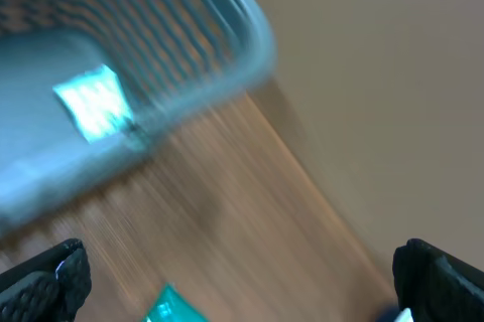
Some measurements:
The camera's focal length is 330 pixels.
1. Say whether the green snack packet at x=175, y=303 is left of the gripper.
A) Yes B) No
A
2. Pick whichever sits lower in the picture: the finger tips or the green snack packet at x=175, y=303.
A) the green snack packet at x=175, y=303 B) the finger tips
A
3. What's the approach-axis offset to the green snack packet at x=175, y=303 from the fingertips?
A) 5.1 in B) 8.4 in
B
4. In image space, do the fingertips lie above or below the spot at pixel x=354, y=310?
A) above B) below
A
